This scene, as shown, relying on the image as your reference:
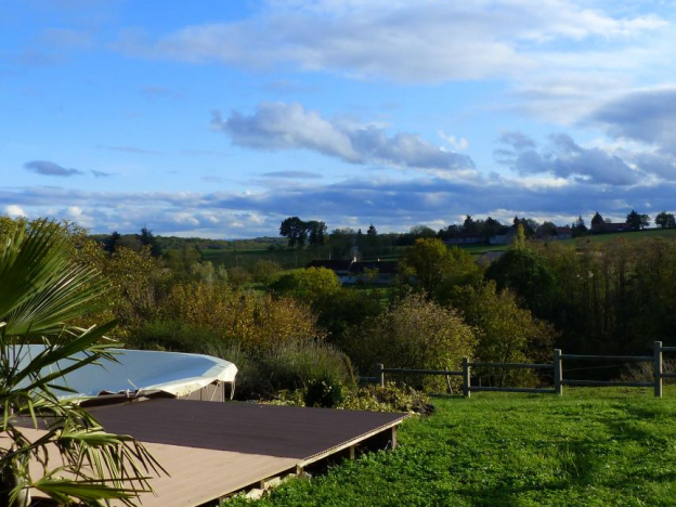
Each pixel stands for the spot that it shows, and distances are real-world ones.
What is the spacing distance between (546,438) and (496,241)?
61.7 m

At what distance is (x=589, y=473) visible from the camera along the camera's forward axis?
18.3ft

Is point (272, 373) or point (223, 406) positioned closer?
point (223, 406)

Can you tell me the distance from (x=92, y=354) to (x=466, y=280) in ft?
129

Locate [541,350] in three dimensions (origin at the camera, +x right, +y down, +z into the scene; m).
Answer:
(10.16, 4.86, 36.09)

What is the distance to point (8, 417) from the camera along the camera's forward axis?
326 centimetres

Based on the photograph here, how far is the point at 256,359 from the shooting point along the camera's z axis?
12383 mm

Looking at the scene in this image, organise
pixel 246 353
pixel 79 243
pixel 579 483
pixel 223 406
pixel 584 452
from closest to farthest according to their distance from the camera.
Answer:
pixel 579 483, pixel 584 452, pixel 223 406, pixel 246 353, pixel 79 243

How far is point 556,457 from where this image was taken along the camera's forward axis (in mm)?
6223

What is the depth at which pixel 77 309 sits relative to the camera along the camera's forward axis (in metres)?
3.95

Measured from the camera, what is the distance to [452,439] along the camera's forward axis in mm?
7120

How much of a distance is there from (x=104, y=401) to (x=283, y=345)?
15.0 ft

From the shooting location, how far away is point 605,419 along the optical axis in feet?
27.4

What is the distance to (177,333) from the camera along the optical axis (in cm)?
1476

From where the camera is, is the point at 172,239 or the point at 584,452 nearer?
the point at 584,452

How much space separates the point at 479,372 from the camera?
27220 millimetres

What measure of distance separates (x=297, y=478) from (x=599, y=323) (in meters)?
42.3

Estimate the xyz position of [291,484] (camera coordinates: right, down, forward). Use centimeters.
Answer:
(-33, 169, 544)

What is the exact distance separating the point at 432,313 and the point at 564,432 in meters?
12.2

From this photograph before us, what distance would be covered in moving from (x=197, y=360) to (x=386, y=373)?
14.2 feet

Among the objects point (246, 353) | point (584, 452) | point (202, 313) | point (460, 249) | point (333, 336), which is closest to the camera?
point (584, 452)

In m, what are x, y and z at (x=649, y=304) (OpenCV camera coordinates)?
(18.22, 3.03, 41.65)

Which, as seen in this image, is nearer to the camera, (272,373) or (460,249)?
(272,373)
